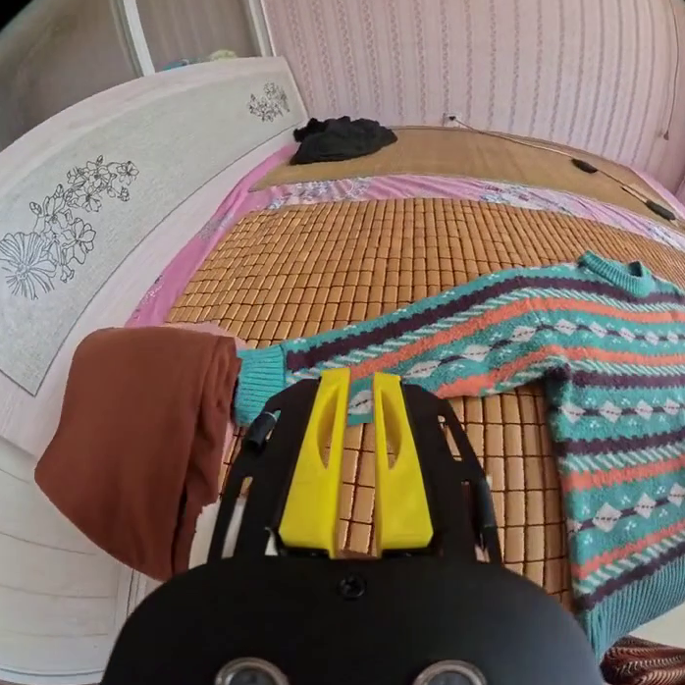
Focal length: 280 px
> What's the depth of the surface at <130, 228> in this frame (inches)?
21.5
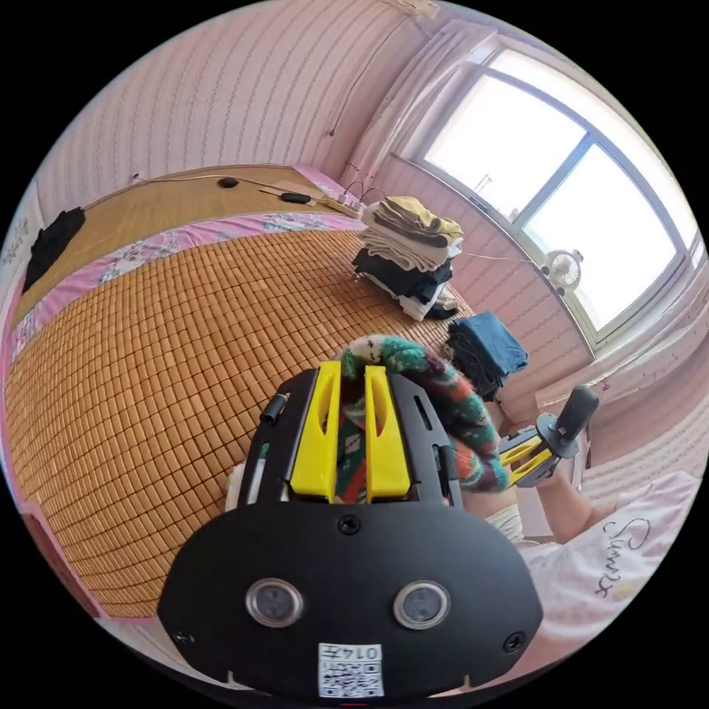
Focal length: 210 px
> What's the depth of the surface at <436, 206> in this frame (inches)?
50.3
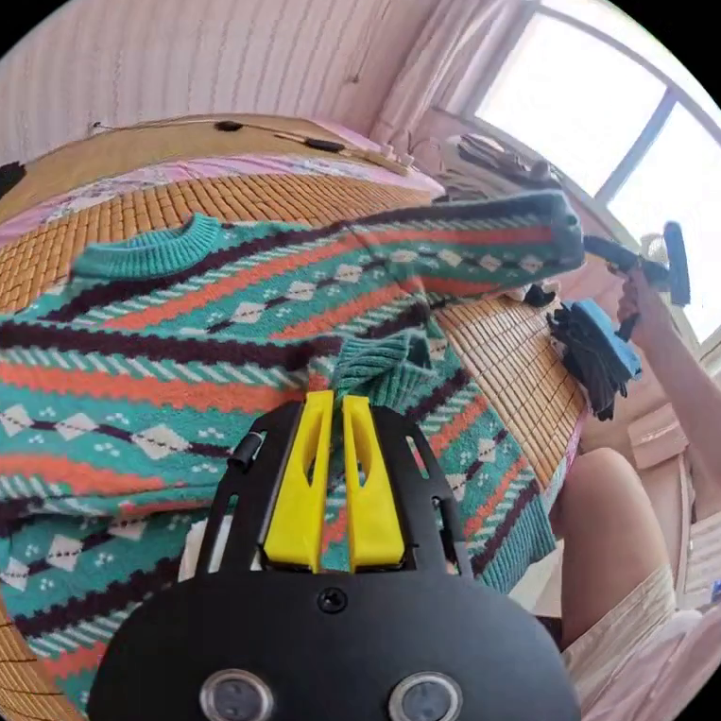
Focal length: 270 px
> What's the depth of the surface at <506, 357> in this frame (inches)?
18.7
